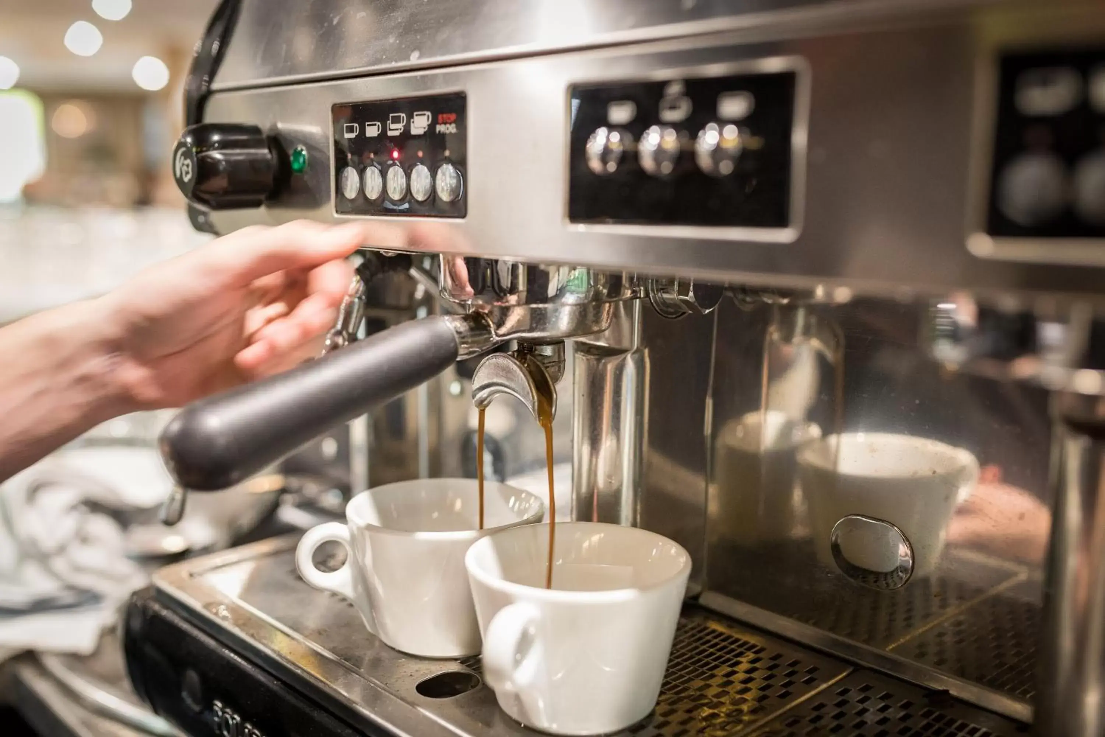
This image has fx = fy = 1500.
[INFO] deeper of the surface at (903,402) and the black control panel at (683,150): The surface at (903,402).
[INFO] depth of the surface at (815,118): 0.641m.
[INFO] range to the surface at (815,10): 0.640m.
[INFO] the surface at (511,235) z distance from camera: 0.754m.
